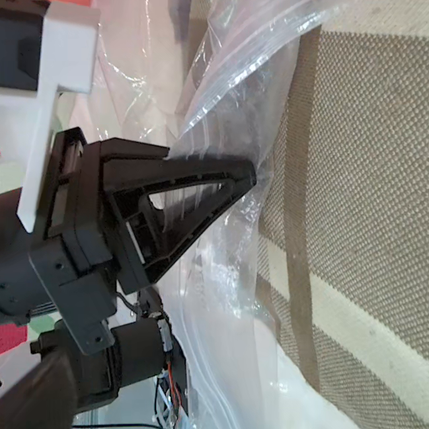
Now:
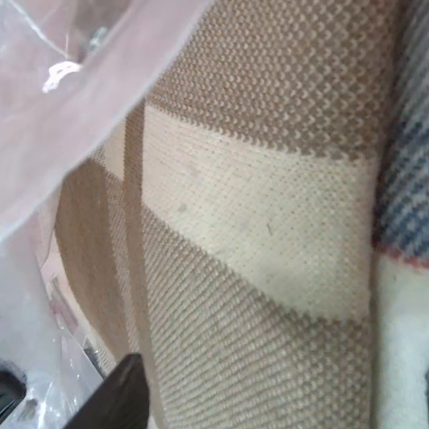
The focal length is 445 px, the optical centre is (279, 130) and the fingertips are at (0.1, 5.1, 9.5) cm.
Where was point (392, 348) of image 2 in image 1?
out of view
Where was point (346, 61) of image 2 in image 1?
out of view
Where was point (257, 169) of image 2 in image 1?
out of view
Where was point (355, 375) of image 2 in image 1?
out of view
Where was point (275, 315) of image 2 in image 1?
out of view
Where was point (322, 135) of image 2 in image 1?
out of view
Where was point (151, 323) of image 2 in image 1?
[314, 128]
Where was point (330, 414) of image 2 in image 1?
out of view
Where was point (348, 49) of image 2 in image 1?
out of view
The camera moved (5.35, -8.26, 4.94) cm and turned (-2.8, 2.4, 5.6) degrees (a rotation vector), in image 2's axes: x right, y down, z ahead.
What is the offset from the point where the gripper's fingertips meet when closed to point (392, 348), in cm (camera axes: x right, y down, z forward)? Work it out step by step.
In image 1: out of view, so can't triangulate
Depth by eye ≈ 9.4 cm
Right of the camera ≈ 2.4 cm
Down from the camera ≈ 4.3 cm
From the fingertips = (right, down, depth) − fingertips = (2.4, 4.3, 9.4) − (0.1, 5.1, 9.5) = (2.3, -0.8, -0.1) cm
Between the fingers? maybe
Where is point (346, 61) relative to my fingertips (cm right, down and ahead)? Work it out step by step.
In image 1: out of view, so can't triangulate
Depth by eye ≈ 8.7 cm
Right of the camera = (x − centre x) × depth ÷ focal length = (346 − 279) × 8.7 ÷ 445 = 1.3 cm
Down from the camera = (y − centre y) × depth ÷ focal length = (61 − 130) × 8.7 ÷ 445 = -1.3 cm
From the fingertips = (right, down, depth) − fingertips = (1.3, -1.3, 8.7) − (0.1, 5.1, 9.5) = (1.2, -6.4, -0.8) cm
Between the fingers? no
